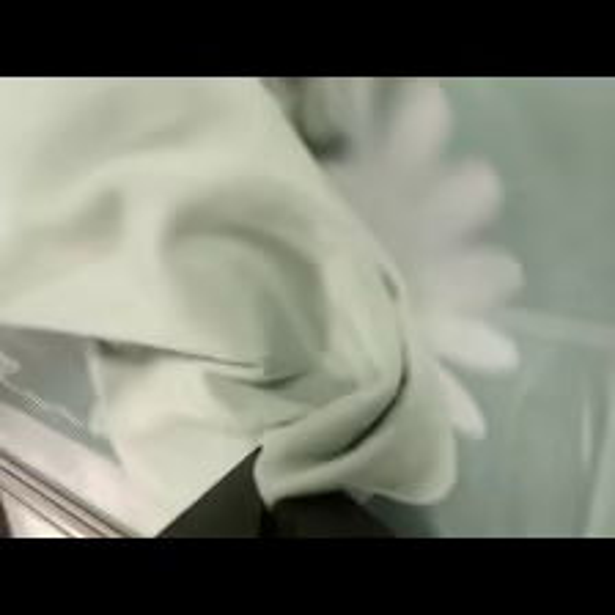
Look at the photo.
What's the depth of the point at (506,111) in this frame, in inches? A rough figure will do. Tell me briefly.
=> 6 inches from the camera.
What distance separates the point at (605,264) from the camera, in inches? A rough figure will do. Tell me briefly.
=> Around 6 inches.
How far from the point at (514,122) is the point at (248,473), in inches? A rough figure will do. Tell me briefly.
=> About 4 inches, straight-line.
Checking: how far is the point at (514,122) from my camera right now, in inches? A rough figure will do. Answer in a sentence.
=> That's 6 inches.
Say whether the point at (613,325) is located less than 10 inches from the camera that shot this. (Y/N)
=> Y.
